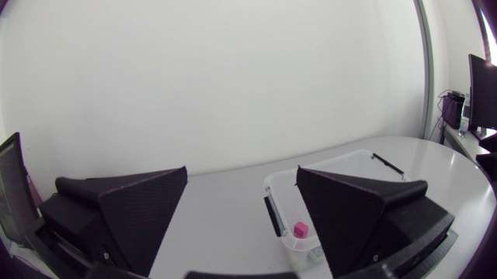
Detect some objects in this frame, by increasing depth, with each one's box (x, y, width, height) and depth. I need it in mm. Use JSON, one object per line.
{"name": "pink cube", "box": [294, 222, 14, 17], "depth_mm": 352}
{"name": "clear plastic storage box", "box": [264, 150, 146, 122], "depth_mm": 369}

